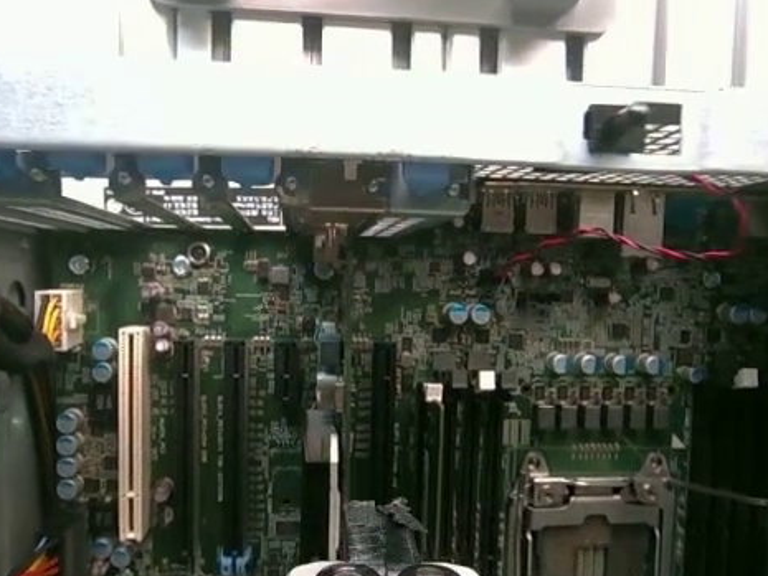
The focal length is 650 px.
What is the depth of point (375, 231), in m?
0.237
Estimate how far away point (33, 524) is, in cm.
26.3
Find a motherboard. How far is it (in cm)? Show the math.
Location: (489, 372)
Opposite edges: (58, 412), (690, 399)
Span in the image = sqrt((690 - 58)^2 + (412 - 399)^2) = 632 px
Actual span: about 27.2 cm
Depth = focal length * actual span / span in the image = 650 * 27.2 / 632 = 28.0 cm
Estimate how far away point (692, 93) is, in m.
0.126
